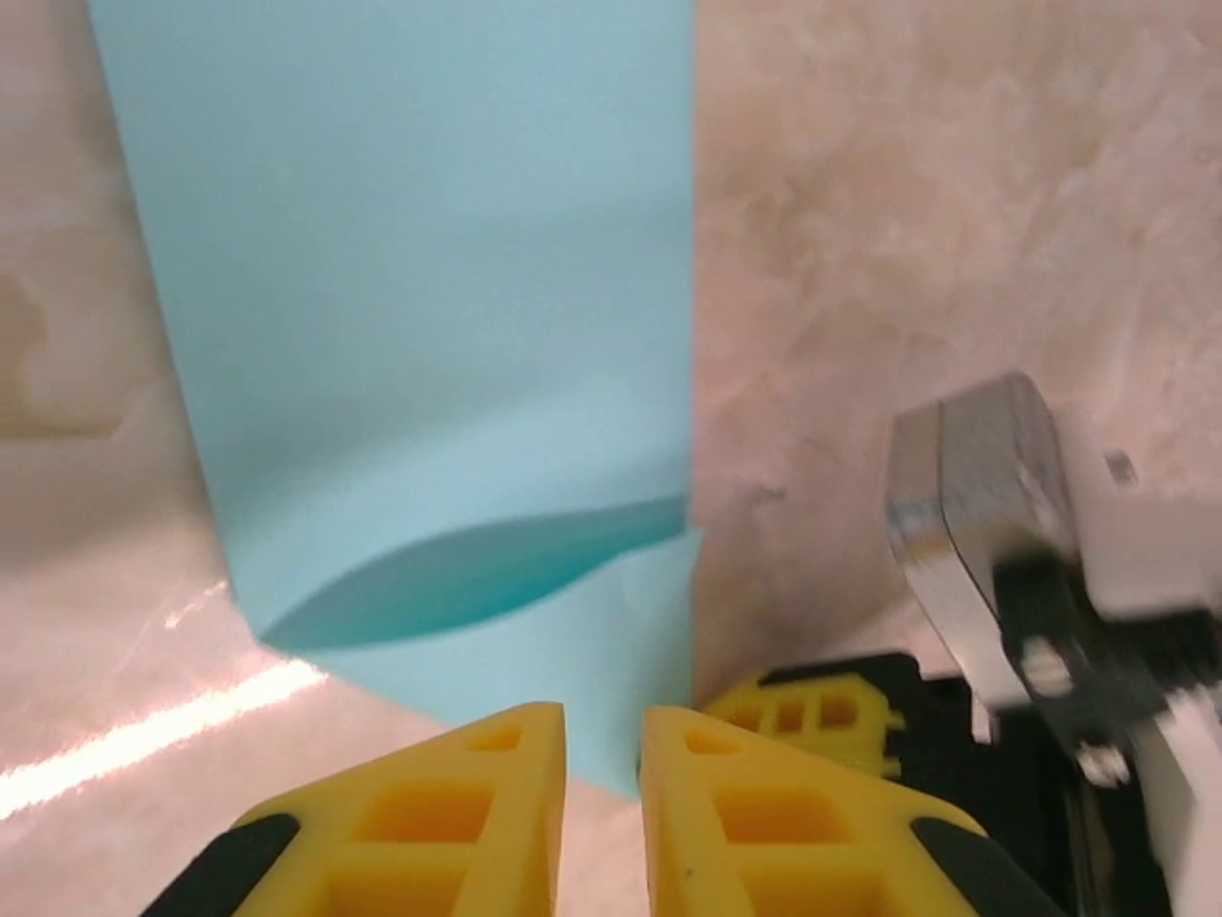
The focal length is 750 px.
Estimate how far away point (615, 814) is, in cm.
18.6
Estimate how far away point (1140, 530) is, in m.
0.105
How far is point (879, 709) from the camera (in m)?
0.152
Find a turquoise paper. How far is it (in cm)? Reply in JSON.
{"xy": [417, 205], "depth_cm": 12.6}
